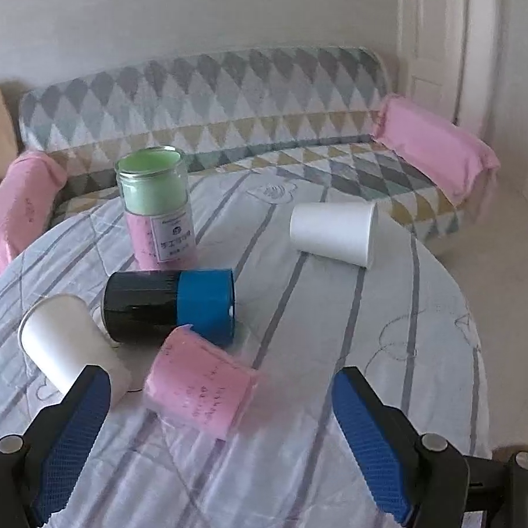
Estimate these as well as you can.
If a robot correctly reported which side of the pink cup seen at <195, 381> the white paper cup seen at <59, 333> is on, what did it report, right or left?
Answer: Left
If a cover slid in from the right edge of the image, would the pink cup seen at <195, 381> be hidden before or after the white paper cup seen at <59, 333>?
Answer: Before
